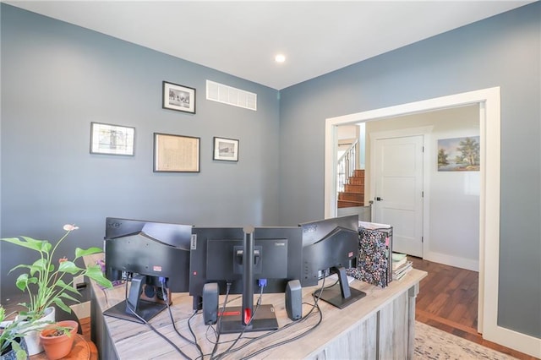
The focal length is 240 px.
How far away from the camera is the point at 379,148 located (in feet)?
14.7

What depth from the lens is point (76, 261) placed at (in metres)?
2.29

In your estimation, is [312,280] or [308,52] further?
[308,52]

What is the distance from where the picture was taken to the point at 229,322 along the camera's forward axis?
3.57 feet

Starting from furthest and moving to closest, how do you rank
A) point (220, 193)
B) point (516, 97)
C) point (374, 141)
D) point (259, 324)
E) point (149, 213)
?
point (374, 141)
point (220, 193)
point (149, 213)
point (516, 97)
point (259, 324)

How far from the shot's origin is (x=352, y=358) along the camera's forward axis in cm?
119

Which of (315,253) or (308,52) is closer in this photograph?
(315,253)

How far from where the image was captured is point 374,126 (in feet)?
14.9

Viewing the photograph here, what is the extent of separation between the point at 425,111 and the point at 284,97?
1.98m

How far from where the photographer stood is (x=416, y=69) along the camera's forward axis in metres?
2.45

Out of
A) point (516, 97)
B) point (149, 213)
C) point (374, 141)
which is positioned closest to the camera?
point (516, 97)

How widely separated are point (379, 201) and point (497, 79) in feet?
9.09

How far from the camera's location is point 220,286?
113cm

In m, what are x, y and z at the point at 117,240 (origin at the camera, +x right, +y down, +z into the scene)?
(-0.76, 0.30, 1.22)

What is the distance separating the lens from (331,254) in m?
1.31

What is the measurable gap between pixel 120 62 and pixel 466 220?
4.86m

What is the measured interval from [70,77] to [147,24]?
33.3 inches

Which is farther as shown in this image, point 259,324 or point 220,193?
point 220,193

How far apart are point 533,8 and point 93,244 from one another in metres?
4.18

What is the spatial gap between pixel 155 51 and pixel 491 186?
3.46m

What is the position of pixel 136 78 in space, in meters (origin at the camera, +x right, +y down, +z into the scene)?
(-1.40, -1.07, 2.56)

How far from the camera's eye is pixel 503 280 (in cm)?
199

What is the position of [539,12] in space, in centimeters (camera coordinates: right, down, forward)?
(202, -126, 183)
